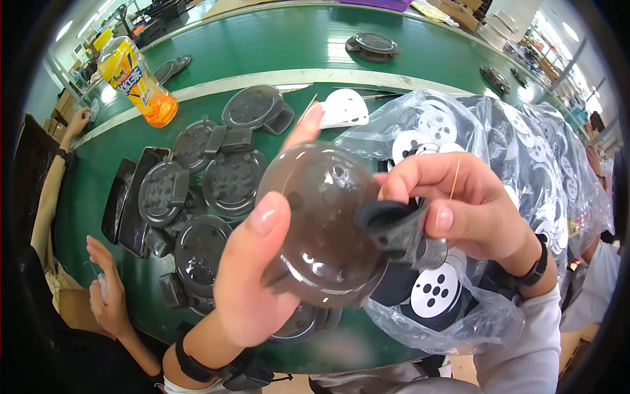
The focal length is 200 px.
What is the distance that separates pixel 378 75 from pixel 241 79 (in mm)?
235

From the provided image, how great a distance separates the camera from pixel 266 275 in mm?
77

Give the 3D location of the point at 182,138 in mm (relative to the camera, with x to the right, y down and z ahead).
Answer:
(-212, -84, 247)

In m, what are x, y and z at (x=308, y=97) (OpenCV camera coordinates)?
(-0.019, -0.141, 0.274)

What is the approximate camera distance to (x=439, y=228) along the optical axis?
0.08 meters

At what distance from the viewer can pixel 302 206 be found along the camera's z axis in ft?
0.32

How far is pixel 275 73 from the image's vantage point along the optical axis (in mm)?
292

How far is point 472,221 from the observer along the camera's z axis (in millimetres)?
78

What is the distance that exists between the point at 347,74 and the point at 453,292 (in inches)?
13.58

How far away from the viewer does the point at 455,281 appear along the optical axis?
171 millimetres

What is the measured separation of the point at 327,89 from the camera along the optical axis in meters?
0.28

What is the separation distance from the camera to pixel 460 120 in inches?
9.43

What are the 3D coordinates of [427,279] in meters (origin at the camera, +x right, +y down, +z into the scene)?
(0.108, 0.087, 0.171)

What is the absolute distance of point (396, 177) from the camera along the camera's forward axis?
0.335 ft

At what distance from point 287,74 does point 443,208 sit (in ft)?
1.03
